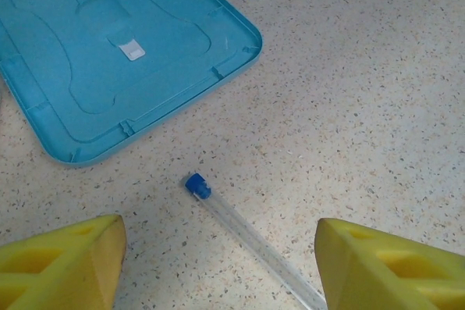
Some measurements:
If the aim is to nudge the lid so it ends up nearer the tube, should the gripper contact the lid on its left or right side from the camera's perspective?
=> left
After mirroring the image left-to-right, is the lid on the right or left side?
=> right
